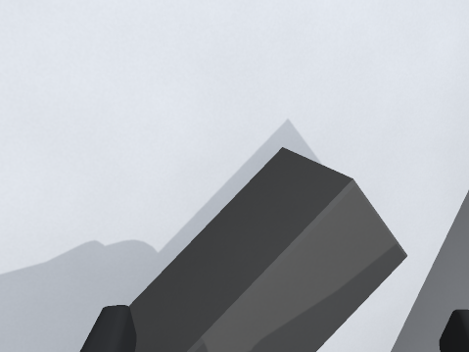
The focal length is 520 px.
(1) Fingertips to the block near [258, 293], what's the distance? Answer in cm.
Solution: 1
(2) am i left of the tray near [124, 158]
Solution: Nope.
(3) What left-right shift would put the TCP in line with the spot at pixel [455, 231]? Answer in cm. Count right as positive.
Solution: 7
(4) how far from the spot at pixel [186, 135] are the gripper tips right now
Answer in cm.
Solution: 5
